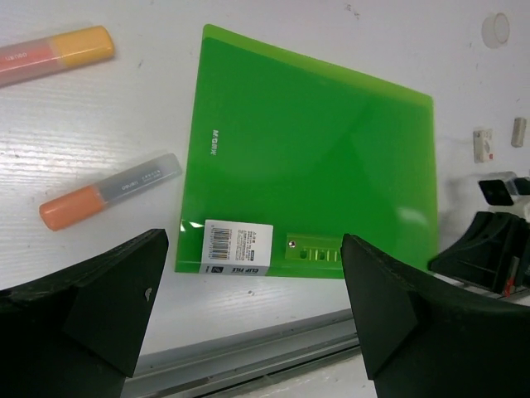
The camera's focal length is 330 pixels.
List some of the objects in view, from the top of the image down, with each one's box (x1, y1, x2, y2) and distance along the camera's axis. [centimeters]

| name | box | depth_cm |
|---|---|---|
| green plastic folder | [176, 25, 437, 278] | 38.8 |
| red tube with yellow cap | [0, 26, 114, 86] | 24.3 |
| white eraser | [511, 118, 527, 148] | 61.6 |
| white eraser | [473, 129, 494, 163] | 55.4 |
| orange and gray tube | [40, 153, 182, 231] | 25.5 |

